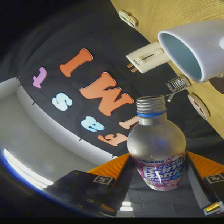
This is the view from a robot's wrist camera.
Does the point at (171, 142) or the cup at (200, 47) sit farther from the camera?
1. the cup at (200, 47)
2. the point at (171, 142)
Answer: 2. the point at (171, 142)
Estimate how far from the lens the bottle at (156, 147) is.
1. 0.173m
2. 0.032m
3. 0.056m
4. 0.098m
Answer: 4. 0.098m
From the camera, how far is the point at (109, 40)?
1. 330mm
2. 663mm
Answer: 2. 663mm
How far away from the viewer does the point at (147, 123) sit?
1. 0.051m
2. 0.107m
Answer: 2. 0.107m
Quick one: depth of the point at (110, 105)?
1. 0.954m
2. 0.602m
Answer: 1. 0.954m
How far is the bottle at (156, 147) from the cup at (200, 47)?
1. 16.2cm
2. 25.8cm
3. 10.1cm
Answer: 3. 10.1cm
